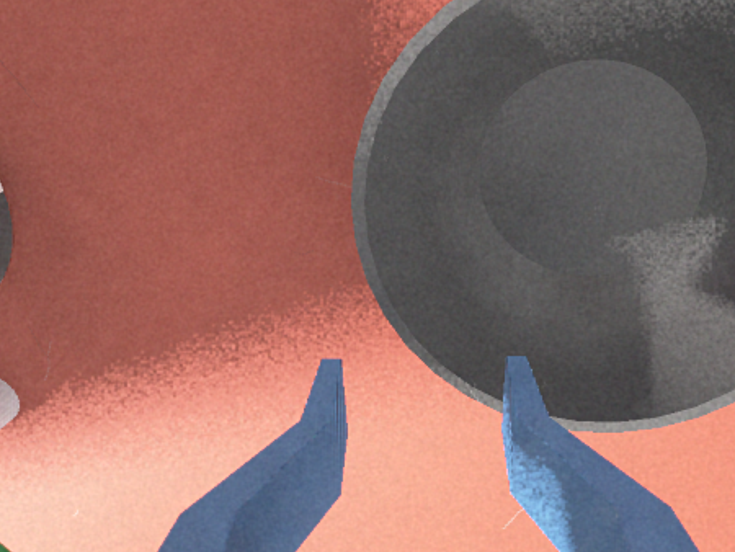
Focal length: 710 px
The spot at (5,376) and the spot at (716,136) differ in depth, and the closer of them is the spot at (716,136).
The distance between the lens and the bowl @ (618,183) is 176 mm.
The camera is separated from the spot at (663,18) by 148 mm.
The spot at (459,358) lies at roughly 172 mm from the camera.
